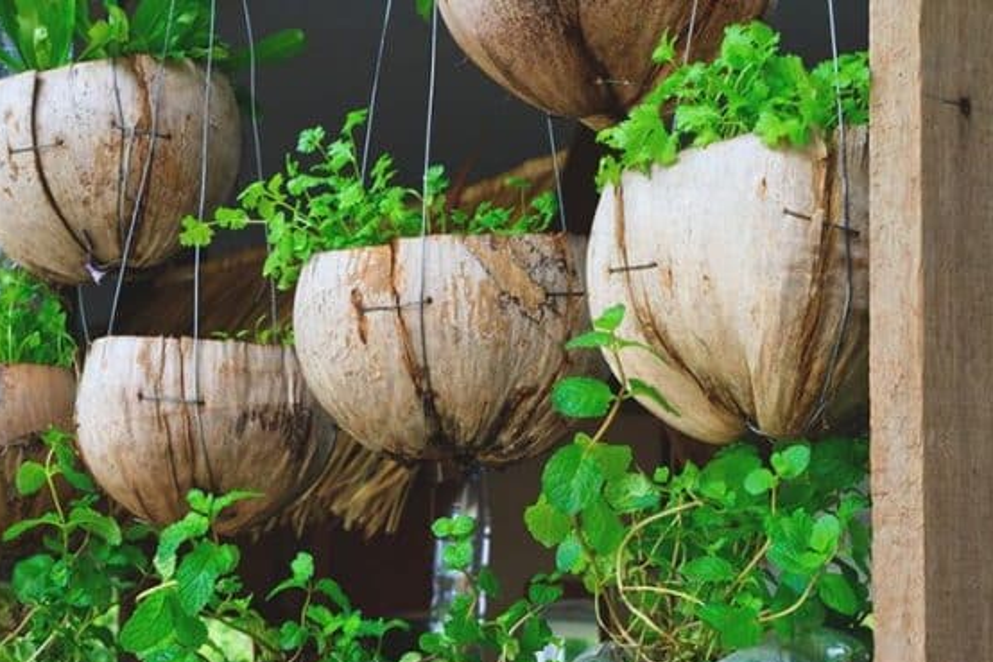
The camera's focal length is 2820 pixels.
Looking at the picture, what's the actual width of the hanging garden planter at [742, 246] (feet)?
0.4 feet.
Q: distance between the hanging garden planter at [742, 246] and the green plant at [355, 207] (feet)?
0.9 feet.
Before I go further, how long is the green plant at [355, 207] (feet)?
0.6 feet.
How big is the hanging garden planter at [742, 246] along its longest side (feet)?
0.6 feet.
Compare the green plant at [355, 207] with the hanging garden planter at [742, 246]: which one is closer to the camera?
The hanging garden planter.
